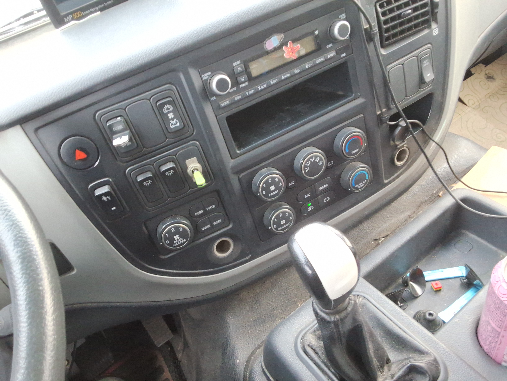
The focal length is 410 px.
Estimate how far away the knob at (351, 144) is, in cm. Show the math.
Edge pixels: (333, 143), (366, 143)
Physical size ≈ 4.2 cm
Size in the image = 366 - 333 = 33 px
Depth = focal length × physical size / size in the image = 410 × 4.2 / 33 = 52.2 cm
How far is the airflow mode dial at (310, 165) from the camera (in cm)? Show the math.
Edge pixels: (310, 146), (310, 179)
Physical size ≈ 4.2 cm
Size in the image = 179 - 146 = 33 px
Depth = focal length × physical size / size in the image = 410 × 4.2 / 33 = 52.2 cm
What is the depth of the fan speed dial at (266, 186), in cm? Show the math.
Edge pixels: (251, 184), (285, 184)
Physical size ≈ 4.2 cm
Size in the image = 285 - 251 = 34 px
Depth = focal length × physical size / size in the image = 410 × 4.2 / 34 = 50.6 cm
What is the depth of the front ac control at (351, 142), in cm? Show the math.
Edge pixels: (333, 143), (366, 143)
Physical size ≈ 4.2 cm
Size in the image = 366 - 333 = 33 px
Depth = focal length × physical size / size in the image = 410 × 4.2 / 33 = 52.2 cm
